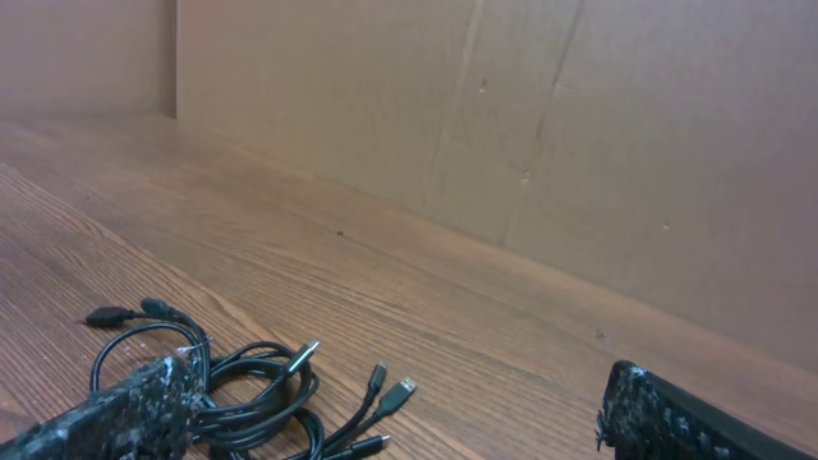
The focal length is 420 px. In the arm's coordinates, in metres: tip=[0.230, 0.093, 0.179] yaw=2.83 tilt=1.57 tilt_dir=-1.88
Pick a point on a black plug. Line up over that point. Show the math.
Black plug: at (106, 317)
Where the gripper would land: below the image
Gap right in the image ~ -0.221 m
Gap up in the image ~ 0.213 m
Image right, in the arm's axes = (cos(yaw), sin(yaw)) = (cos(2.83), sin(2.83)) = (-0.952, 0.307)
Image up, in the arm's axes = (-sin(yaw), cos(yaw)) = (-0.307, -0.952)
Move = gap right * image right + gap up * image up = -0.221 * (-0.952, 0.307) + 0.213 * (-0.307, -0.952) = (0.145, -0.271) m
New position = tip + move = (0.230, 0.093) + (0.145, -0.271) = (0.375, -0.178) m
Distance to move = sqrt(0.145**2 + (-0.271)**2) = 0.307 m
Lined up to begin with (within 0.02 m)? 0.307 >= 0.02, so no
